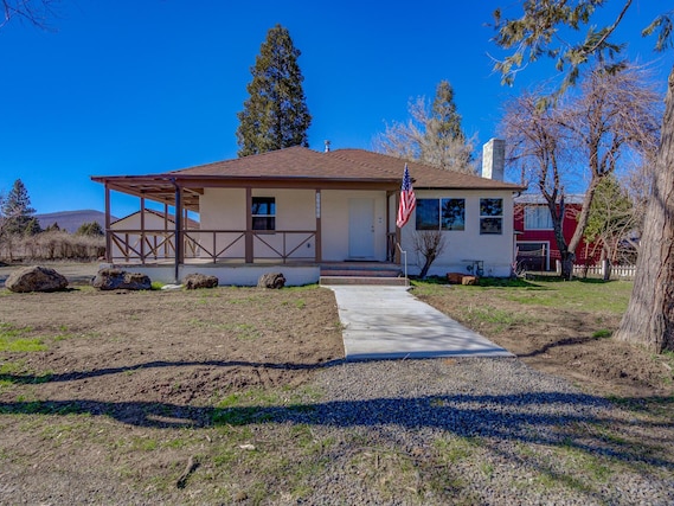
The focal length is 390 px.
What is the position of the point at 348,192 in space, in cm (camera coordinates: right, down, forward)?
(41, -204, 1295)

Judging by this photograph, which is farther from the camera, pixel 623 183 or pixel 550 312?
pixel 623 183

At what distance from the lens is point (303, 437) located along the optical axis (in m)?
2.47

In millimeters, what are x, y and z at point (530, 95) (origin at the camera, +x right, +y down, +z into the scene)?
(7622, -6219, 15024)

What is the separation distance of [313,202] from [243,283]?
3.80 meters

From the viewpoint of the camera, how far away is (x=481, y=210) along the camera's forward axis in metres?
12.7

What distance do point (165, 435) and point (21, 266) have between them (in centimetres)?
2441

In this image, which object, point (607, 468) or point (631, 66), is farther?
point (631, 66)

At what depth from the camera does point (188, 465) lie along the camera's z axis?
220 cm

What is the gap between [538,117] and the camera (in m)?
14.6

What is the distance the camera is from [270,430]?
2566mm

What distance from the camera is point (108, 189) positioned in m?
11.2

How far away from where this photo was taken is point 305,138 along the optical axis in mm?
26321

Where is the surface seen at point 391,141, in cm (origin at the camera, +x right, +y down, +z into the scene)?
(378, -770, 2654)

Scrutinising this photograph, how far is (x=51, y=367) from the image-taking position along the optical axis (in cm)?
379

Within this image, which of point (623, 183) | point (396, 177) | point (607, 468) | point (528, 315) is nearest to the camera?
point (607, 468)

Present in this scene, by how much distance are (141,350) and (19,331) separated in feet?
7.64

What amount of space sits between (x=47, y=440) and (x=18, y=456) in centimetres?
18

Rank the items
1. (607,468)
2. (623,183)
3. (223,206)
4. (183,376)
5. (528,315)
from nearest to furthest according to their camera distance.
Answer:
(607,468) < (183,376) < (528,315) < (223,206) < (623,183)

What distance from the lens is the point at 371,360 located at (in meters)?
3.92

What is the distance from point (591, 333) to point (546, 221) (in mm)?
21737

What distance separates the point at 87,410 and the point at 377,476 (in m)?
2.21

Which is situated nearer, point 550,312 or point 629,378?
point 629,378
